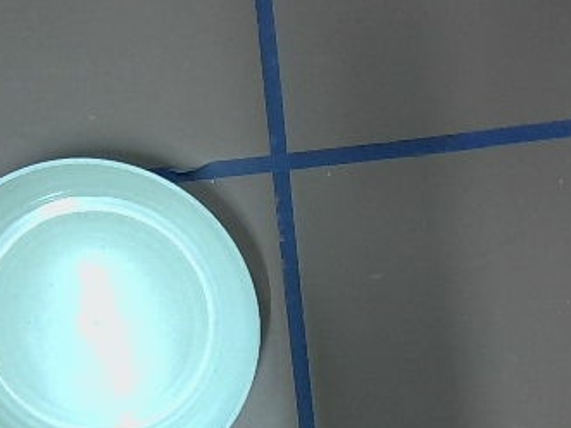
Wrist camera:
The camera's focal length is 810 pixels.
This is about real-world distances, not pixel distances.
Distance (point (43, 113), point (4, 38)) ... 4.6 centimetres
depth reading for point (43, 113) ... 46.5 centimetres
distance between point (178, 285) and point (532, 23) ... 25.1 centimetres
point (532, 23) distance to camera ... 46.8 centimetres
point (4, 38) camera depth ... 46.0 centimetres
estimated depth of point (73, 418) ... 47.5 centimetres
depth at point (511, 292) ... 48.4 centimetres
